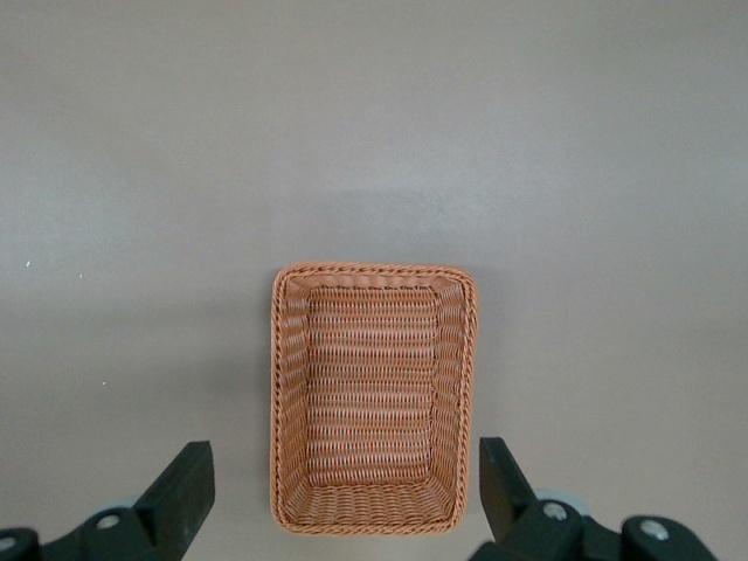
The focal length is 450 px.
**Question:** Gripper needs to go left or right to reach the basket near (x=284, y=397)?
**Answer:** Left

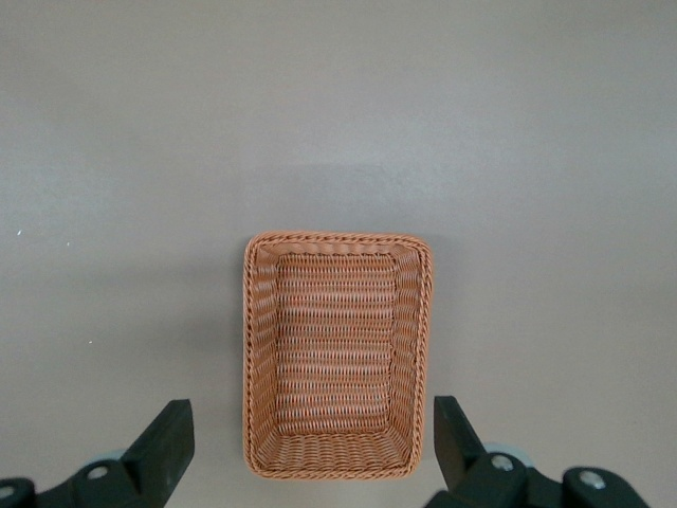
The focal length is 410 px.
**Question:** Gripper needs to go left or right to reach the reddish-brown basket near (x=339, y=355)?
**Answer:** Right

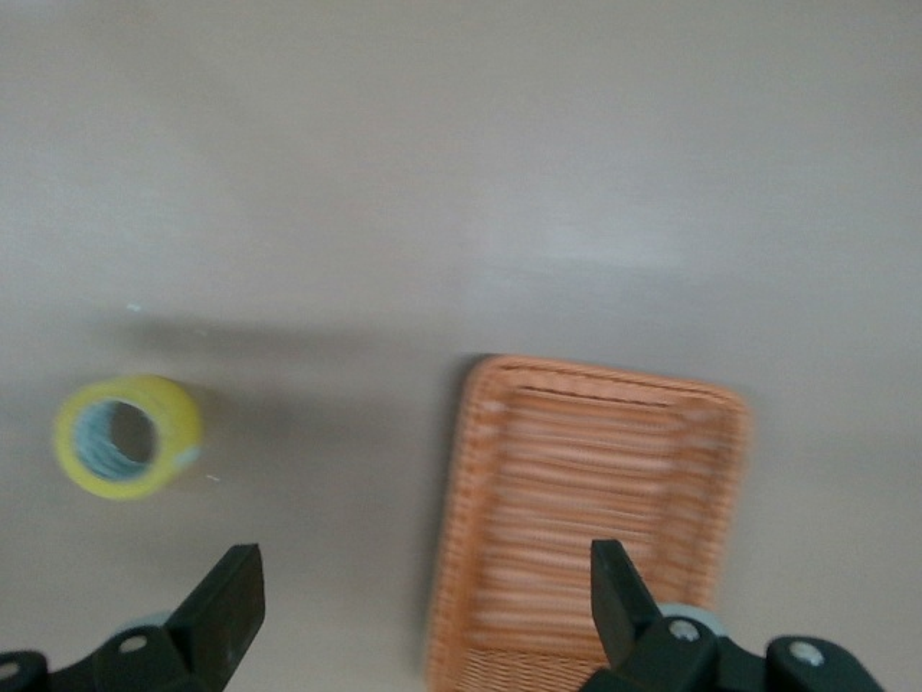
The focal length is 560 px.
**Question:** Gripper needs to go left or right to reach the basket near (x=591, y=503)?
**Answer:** Right

